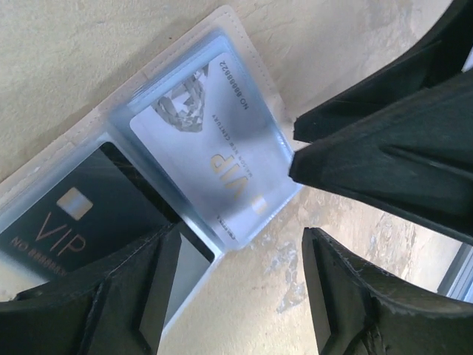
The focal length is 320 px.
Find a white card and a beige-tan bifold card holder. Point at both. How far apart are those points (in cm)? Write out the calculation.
White card: at (207, 131), depth ≈ 14.6 cm
Beige-tan bifold card holder: at (174, 155), depth ≈ 14.0 cm
Gap across the image ≈ 1.8 cm
Depth gap = 14.6 - 14.0 = 0.6 cm
Distance = √(gap across the image² + depth gap²) = √(1.8² + 0.6²) = 1.9 cm
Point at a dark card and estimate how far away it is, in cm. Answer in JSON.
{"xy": [103, 207], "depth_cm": 13.3}
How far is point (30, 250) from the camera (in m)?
0.119
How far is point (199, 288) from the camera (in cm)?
18.1
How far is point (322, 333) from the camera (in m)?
0.109
